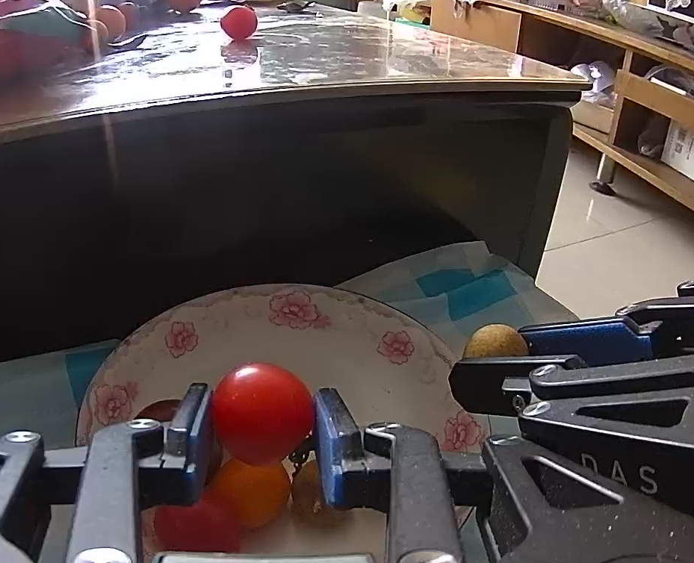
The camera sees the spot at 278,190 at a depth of 29.3 centimeters.
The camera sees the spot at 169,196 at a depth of 26.1 centimeters.
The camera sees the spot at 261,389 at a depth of 13.7 centimeters.
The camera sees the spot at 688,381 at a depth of 10.5 centimeters.
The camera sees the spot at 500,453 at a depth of 9.6 centimeters.
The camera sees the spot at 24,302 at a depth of 25.3 centimeters.
